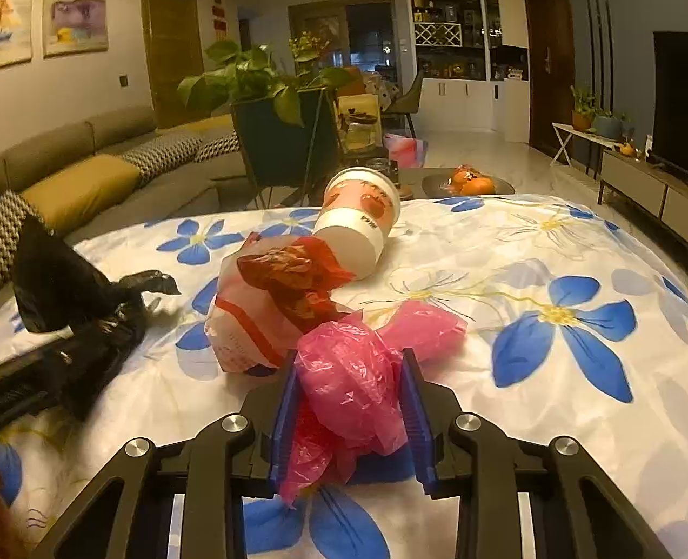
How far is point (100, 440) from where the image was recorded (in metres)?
0.135

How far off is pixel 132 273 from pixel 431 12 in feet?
16.880

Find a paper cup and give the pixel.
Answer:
(360, 221)

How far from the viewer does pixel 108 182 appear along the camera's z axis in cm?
126.6

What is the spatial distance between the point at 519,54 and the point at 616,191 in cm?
295.7

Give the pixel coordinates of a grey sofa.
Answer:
(49, 150)

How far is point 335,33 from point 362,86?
7.293 ft

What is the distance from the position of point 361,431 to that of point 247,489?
1.99 inches

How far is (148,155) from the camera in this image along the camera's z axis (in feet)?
5.153

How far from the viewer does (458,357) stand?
0.537 ft

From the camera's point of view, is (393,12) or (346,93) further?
(393,12)

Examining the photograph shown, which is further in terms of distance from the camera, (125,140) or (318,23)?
(318,23)

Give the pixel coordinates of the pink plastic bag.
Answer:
[357, 380]

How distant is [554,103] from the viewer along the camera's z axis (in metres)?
2.823

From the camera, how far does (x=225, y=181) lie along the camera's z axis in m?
1.471

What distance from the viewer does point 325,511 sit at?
115 mm

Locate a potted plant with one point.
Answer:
[271,105]

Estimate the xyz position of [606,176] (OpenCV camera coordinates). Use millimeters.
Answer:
(1709, -677, 1612)

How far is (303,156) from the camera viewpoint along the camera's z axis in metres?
0.513

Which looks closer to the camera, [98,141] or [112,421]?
[112,421]

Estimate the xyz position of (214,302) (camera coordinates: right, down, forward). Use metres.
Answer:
(-0.064, 0.011, 0.157)
